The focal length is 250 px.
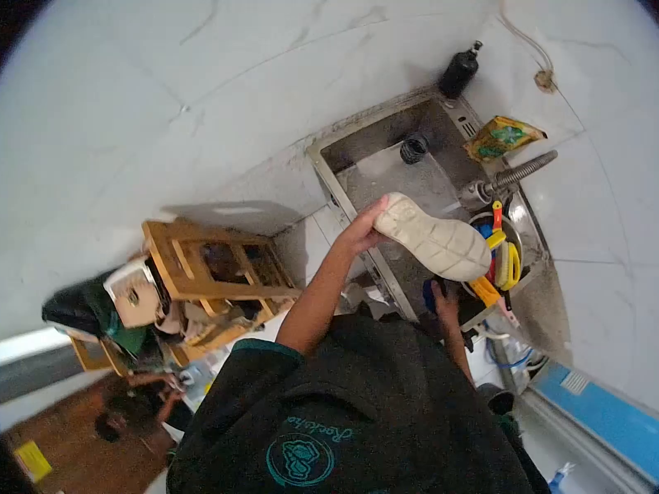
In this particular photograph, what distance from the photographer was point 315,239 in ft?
4.346

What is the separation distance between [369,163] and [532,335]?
0.973 m

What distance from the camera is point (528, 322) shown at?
2.458 ft

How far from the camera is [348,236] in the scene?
485 mm

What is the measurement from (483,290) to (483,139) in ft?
1.091

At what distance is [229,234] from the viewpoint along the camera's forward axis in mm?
806

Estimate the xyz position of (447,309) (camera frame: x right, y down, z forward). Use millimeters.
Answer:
(262, 138, 507)

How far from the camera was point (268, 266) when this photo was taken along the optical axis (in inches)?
47.53

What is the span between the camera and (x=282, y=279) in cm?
126.8

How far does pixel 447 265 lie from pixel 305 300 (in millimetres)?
248

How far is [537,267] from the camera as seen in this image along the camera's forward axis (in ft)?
1.915

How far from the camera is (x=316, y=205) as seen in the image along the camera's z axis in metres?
1.244

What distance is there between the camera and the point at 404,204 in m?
0.461

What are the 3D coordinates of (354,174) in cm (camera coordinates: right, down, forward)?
(7.5, -22.3, 76.0)

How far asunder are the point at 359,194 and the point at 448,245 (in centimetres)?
41.6

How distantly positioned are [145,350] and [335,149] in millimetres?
789

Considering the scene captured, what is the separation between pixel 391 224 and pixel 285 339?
0.278m

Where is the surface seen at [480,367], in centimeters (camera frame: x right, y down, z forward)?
(92.2, 74.2, 122.4)
